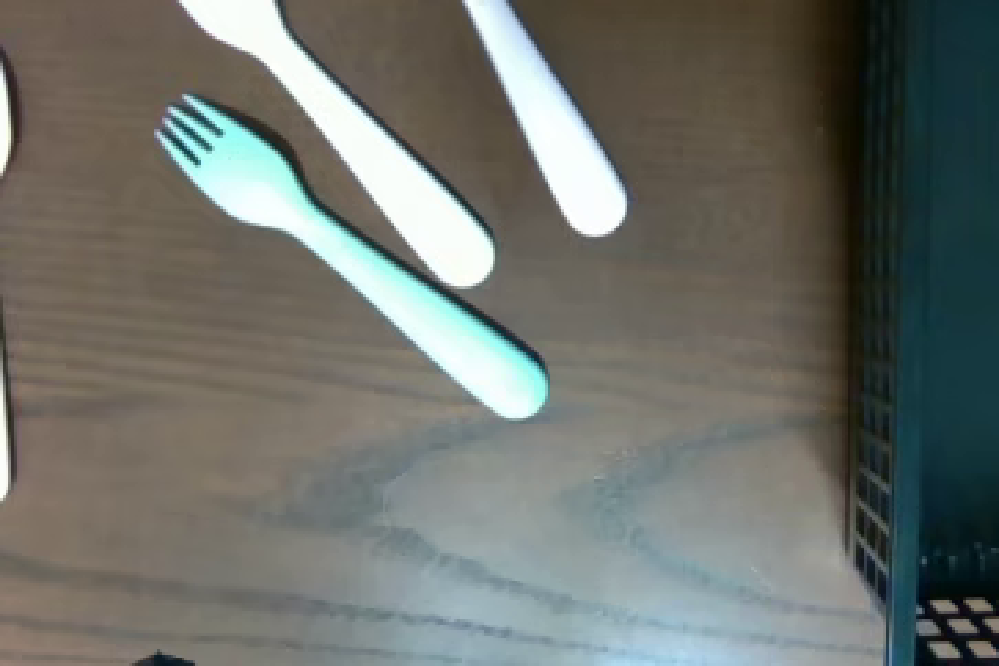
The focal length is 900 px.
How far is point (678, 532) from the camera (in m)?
0.32
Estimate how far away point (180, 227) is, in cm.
30.4
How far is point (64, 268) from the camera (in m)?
0.30
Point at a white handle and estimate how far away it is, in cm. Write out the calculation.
Pixel: (425, 213)
Endpoints: (262, 51), (485, 275)
Size in pixels = √((485 - 262)² + (275 - 51)²) = 316 px
Actual size ≈ 10.5 cm
Depth = focal length · actual size / size in pixels = 900 · 10.5 / 316 = 29.9 cm
